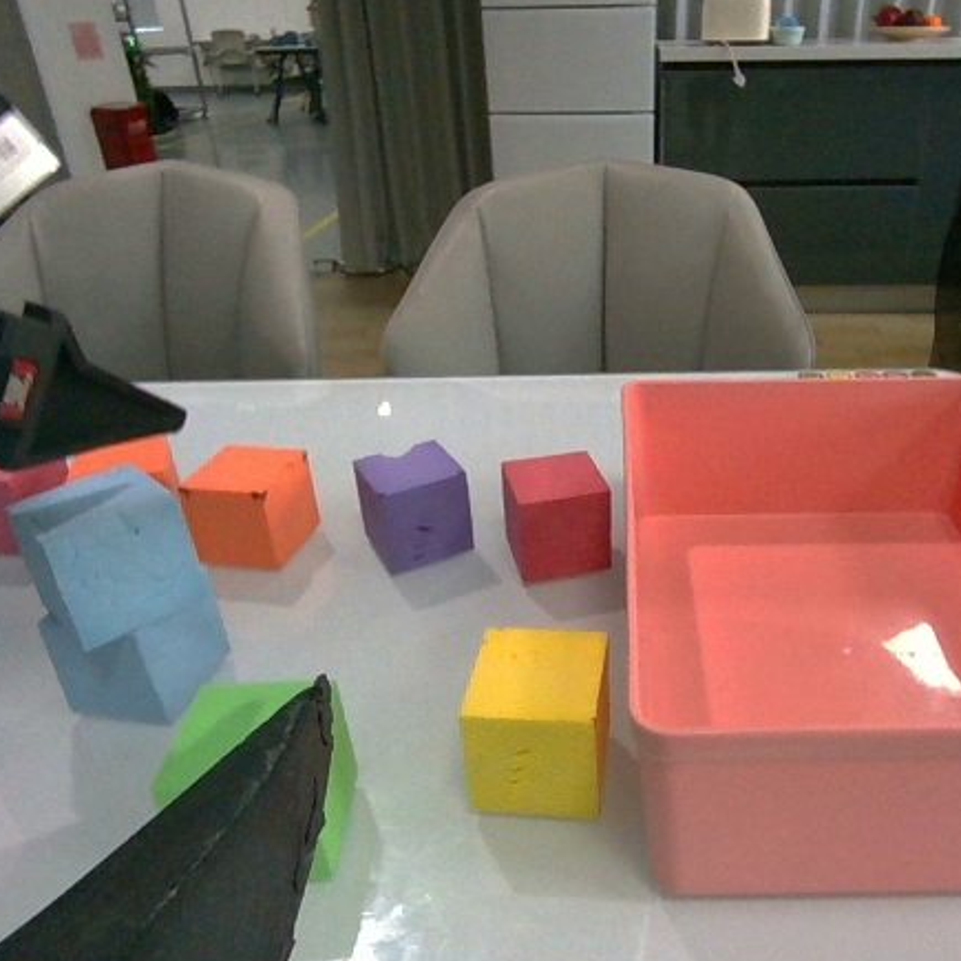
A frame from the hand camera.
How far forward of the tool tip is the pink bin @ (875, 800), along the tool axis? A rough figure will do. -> 15 cm
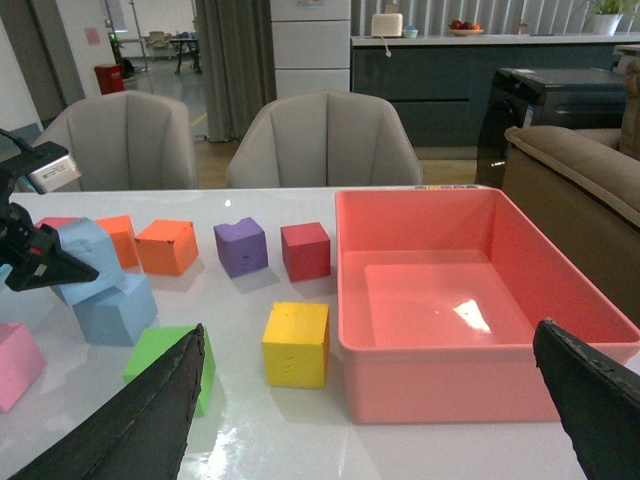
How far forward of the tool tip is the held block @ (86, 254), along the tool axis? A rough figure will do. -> 27 cm
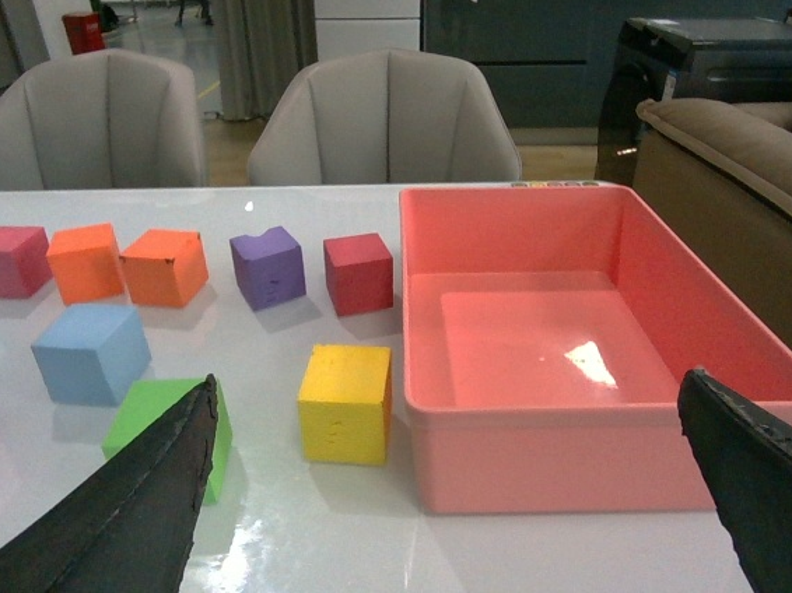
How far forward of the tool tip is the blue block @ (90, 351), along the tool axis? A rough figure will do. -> 26 cm
